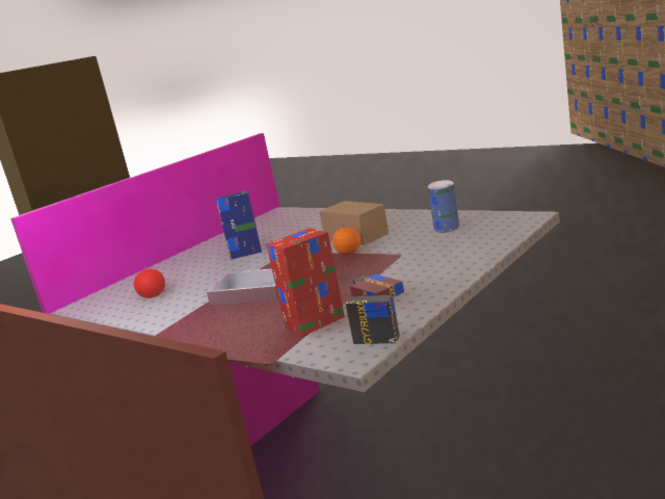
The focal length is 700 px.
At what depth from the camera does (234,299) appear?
1569 mm

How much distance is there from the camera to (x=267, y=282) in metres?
1.656

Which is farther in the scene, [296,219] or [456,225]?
[296,219]

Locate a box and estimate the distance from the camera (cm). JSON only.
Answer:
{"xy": [377, 287], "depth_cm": 142.9}

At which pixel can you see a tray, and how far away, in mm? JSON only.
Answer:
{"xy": [243, 282], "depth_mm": 1676}

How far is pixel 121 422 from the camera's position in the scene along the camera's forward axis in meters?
1.098

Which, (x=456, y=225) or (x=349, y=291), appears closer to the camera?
(x=349, y=291)

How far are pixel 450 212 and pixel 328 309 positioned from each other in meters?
0.540

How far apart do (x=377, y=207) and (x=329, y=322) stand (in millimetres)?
532

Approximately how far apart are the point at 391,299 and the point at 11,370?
0.720 m

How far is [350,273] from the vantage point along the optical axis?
63.45 inches

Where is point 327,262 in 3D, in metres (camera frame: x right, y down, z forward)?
(-0.009, 0.025, 1.337)

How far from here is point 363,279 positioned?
1.521m

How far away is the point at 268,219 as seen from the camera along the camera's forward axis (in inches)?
87.96

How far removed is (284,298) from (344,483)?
3.053 ft

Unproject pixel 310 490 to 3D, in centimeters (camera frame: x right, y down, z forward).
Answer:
(-6.6, 71.0, 205.1)

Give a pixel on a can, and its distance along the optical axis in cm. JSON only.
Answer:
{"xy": [444, 206], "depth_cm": 174.3}

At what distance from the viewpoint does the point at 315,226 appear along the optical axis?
2.059m

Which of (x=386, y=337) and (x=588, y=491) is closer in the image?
(x=386, y=337)

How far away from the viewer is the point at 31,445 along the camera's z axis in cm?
137.5
